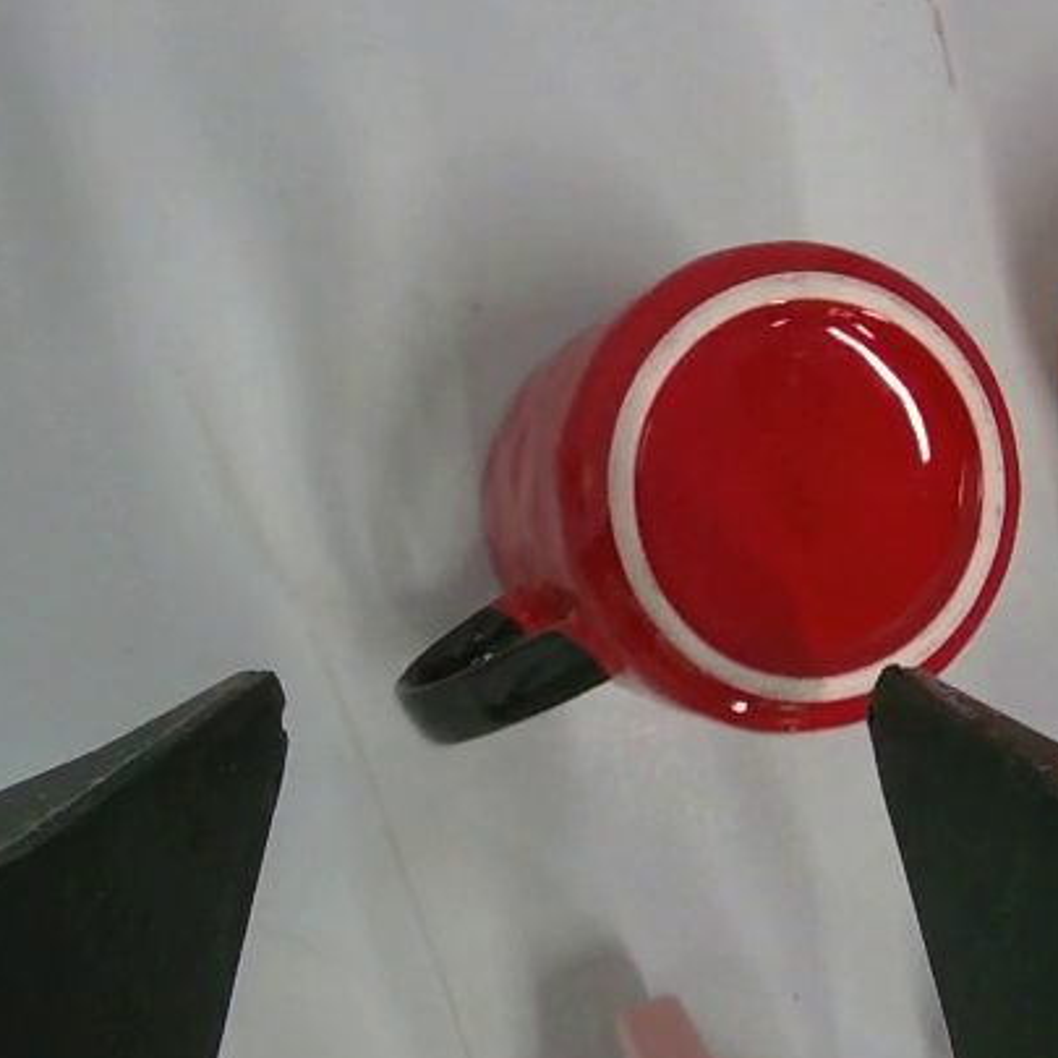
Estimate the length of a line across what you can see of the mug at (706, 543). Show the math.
Actual span ≈ 7.3 cm
Edges: (697, 261), (712, 713)
Span in the image = √((712 − 697)² + (713 − 261)²) = 452 px
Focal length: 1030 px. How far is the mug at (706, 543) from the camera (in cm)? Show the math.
Distance = focal length × actual span / span in the image = 1030 × 7.3 / 452 = 16.6 cm
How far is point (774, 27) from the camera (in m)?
0.25
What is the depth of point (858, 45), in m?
0.25
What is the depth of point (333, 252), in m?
0.23
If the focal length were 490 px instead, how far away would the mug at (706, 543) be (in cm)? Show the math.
Distance = focal length × actual span / span in the image = 490 × 7.3 / 452 = 7.9 cm
